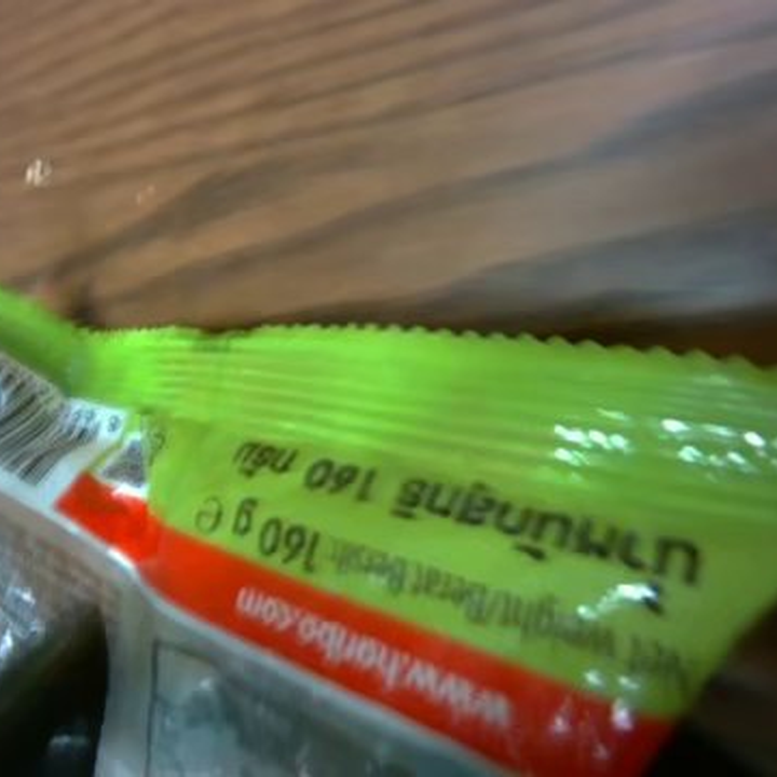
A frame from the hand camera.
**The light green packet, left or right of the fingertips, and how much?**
right by 2.0 cm

